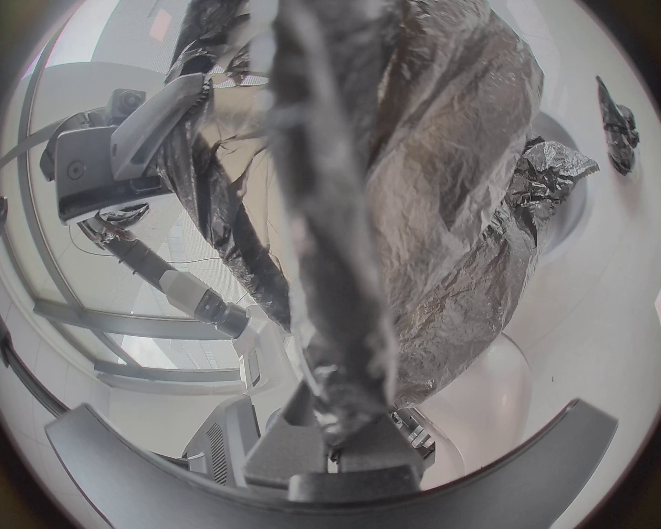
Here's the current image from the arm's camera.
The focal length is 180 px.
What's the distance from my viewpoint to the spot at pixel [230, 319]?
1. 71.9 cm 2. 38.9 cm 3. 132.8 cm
2.
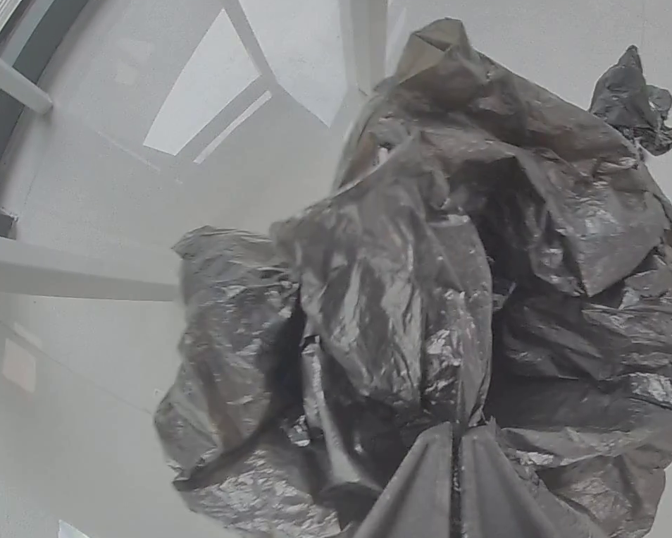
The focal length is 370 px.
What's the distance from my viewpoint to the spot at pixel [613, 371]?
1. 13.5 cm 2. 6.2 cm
1.
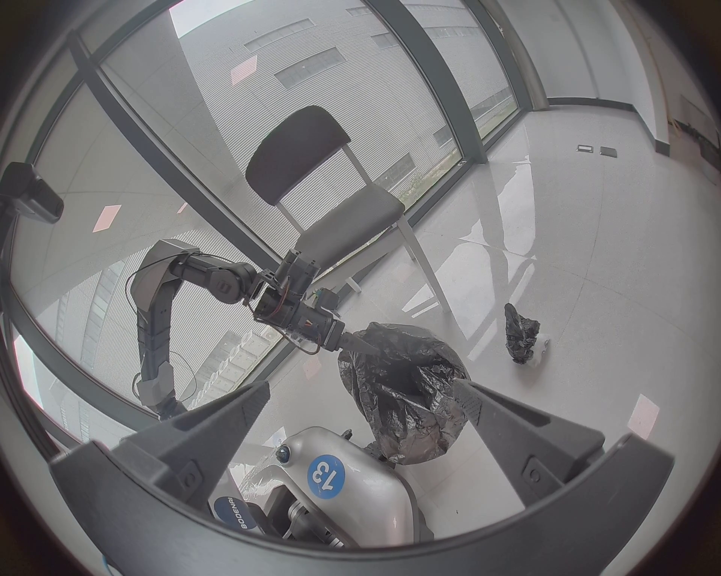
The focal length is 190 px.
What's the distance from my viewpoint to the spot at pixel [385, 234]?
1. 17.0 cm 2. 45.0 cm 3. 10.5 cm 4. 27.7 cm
2.
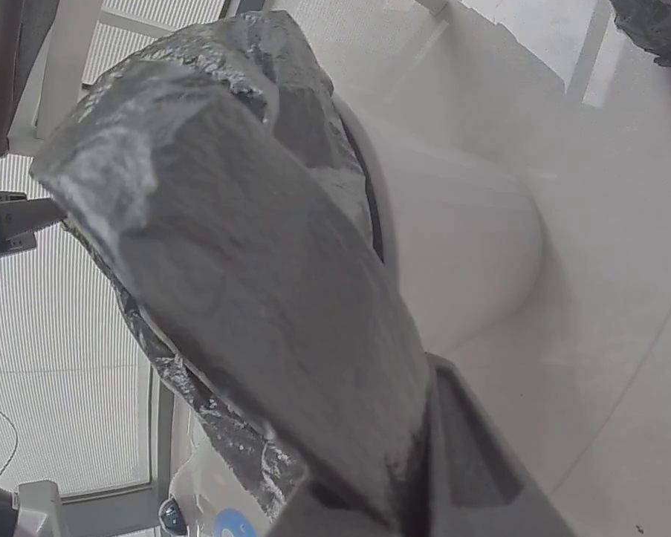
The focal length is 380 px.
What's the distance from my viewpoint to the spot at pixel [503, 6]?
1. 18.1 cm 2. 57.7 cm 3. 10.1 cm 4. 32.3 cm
4.
